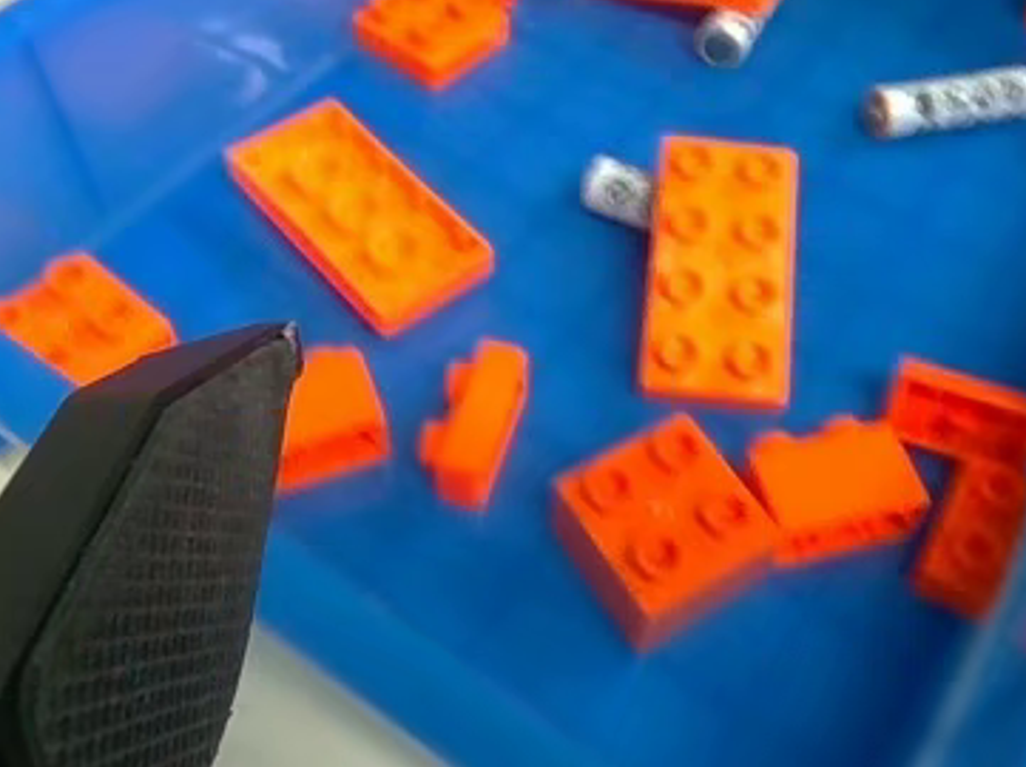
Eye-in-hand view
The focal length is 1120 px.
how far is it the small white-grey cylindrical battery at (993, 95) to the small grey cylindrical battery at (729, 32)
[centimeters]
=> 7.1 cm
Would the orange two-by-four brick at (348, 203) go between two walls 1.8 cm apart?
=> no
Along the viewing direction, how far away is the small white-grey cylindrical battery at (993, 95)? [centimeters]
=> 29.2 cm
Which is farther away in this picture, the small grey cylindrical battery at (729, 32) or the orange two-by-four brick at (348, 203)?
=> the small grey cylindrical battery
